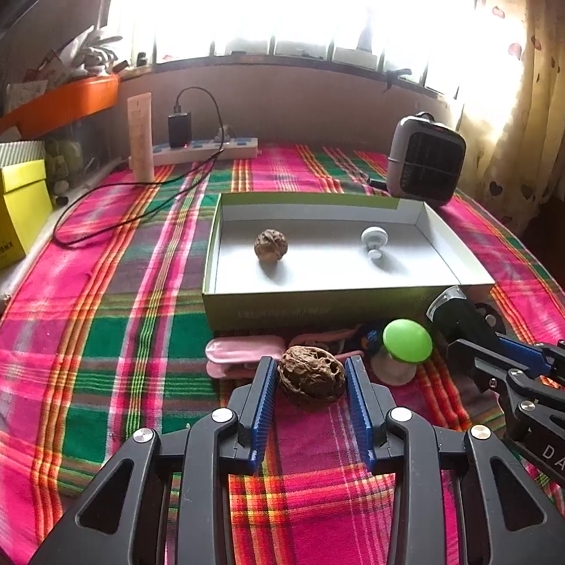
**which direction in depth does the power strip travel to get to the dark brown walnut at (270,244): farther from the camera or closer to it?
A) closer
B) farther**
A

**To drag the power strip across to the dark brown walnut, does it go up or down in the image?
A) down
B) up**
A

**Is the dark brown walnut less broad than 2 inches?
A) No
B) Yes**
B

